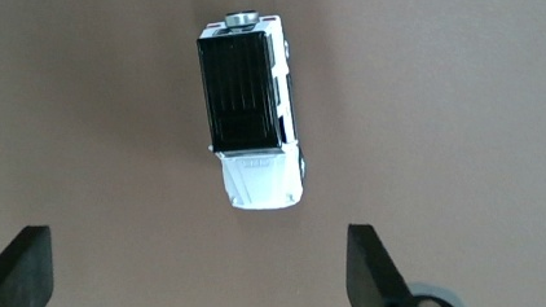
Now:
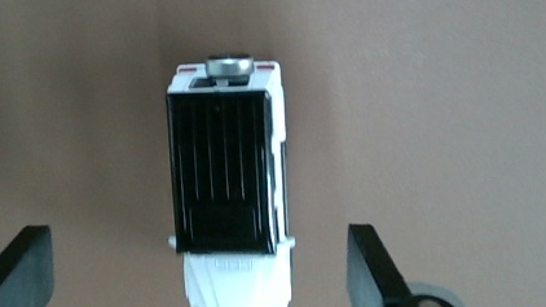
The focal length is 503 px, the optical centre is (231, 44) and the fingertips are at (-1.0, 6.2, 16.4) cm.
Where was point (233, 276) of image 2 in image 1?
[256, 171]
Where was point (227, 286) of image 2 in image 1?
[252, 179]
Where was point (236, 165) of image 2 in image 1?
[247, 85]
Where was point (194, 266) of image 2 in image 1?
[228, 165]
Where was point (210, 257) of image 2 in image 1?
[238, 156]
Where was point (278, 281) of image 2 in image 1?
[290, 173]
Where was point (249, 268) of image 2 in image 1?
[267, 164]
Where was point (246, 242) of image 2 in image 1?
[260, 141]
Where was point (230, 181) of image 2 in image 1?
[245, 96]
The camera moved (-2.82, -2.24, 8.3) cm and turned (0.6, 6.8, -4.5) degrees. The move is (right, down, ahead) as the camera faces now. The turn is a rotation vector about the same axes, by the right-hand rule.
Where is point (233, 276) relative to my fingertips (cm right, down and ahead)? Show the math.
In image 1: (256, 171)
Lens distortion: small
With the camera's turn undone = (256, 171) rotated by (-0.6, -6.8, 4.5) degrees = (186, 176)
Parallax in y = 176 - 276 = -100 px
Pixels from centre = 176 - 44 = 132 px
Depth = (focal length × move down - pixels from centre × move ahead) / parallax = (503 × (-2.24) - 132 × 8.3) / (-100) = (-1126.72 - 1095.6) / (-100) = -2222.32 / (-100) = 22.2 cm
Right of the camera = (x - centre x) × depth / focal length = (233 - 231) × 22.2 / 503 = 0.1 cm
Down from the camera = (y - centre y) × depth / focal length = (276 - 44) × 22.2 / 503 = 10.2 cm
Offset = (right, down, depth) - fingertips = (0.1, 10.2, 22.2) - (-1.0, 6.2, 16.4) = (1.1, 4.0, 5.8) cm
Between the fingers? no
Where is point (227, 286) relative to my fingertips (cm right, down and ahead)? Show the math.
In image 1: (252, 179)
Lens distortion: small
With the camera's turn undone = (252, 179) rotated by (-0.6, -6.8, 4.5) degrees = (181, 184)
Parallax in y = 184 - 286 = -102 px
Pixels from centre = 184 - 44 = 140 px
Depth = (focal length × move down - pixels from centre × move ahead) / parallax = (503 × (-2.24) - 140 × 8.3) / (-102) = (-1126.72 - 1162) / (-102) = -2288.72 / (-102) = 22.4 cm
Right of the camera = (x - centre x) × depth / focal length = (227 - 231) × 22.4 / 503 = -0.2 cm
Down from the camera = (y - centre y) × depth / focal length = (286 - 44) × 22.4 / 503 = 10.8 cm
Offset = (right, down, depth) - fingertips = (-0.2, 10.8, 22.4) - (-1.0, 6.2, 16.4) = (0.8, 4.6, 6.0) cm
Between the fingers? no
